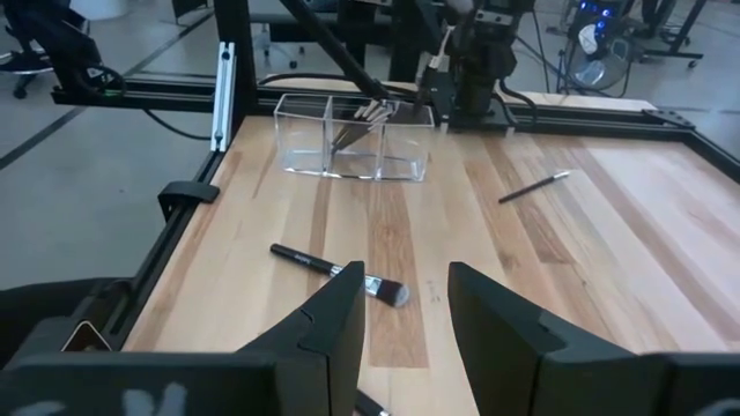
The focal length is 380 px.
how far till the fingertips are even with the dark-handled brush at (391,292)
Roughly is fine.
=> 18 centimetres
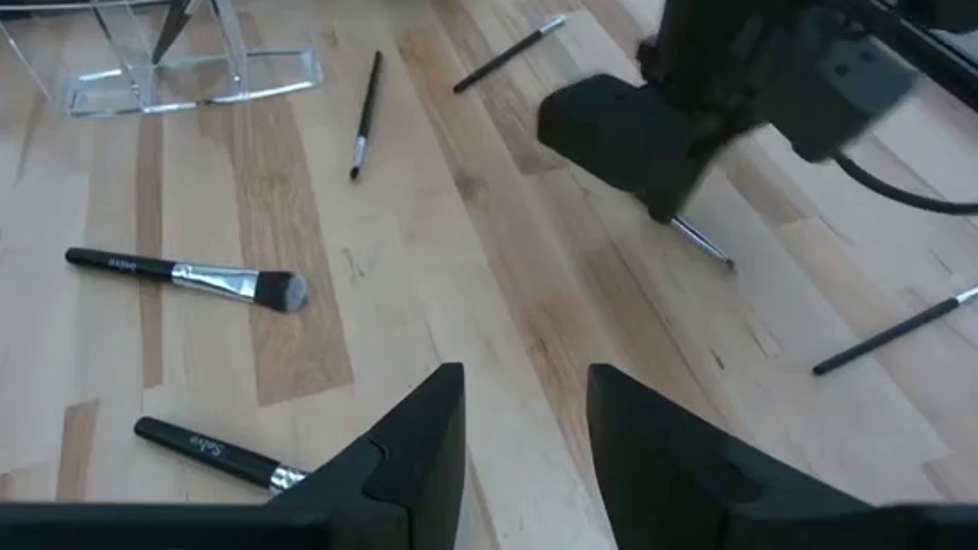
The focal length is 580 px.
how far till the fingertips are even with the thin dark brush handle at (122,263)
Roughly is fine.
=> 20 centimetres
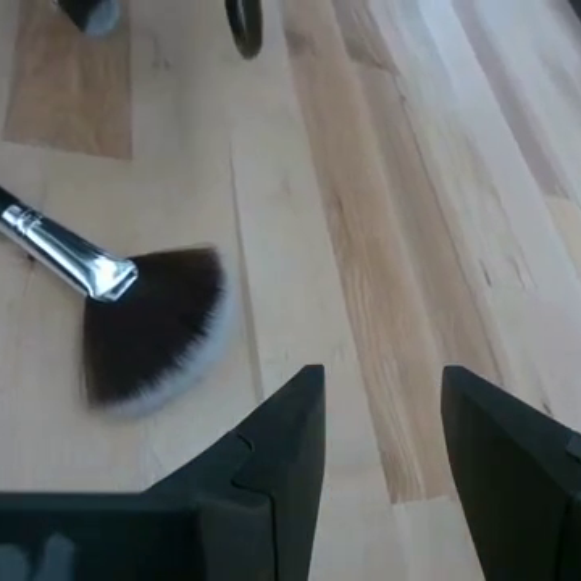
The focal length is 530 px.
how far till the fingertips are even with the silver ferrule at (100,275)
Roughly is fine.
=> 7 centimetres
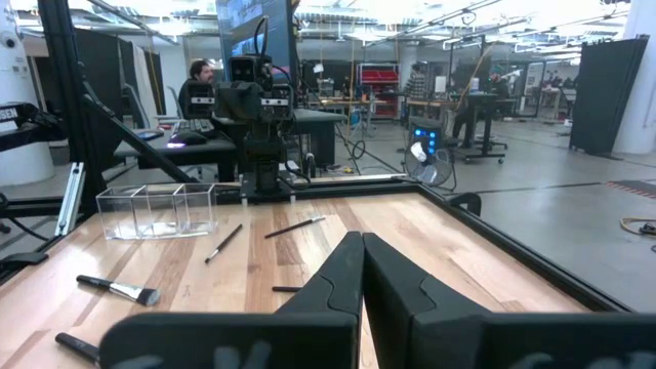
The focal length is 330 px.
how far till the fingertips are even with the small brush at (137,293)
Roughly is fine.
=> 24 centimetres
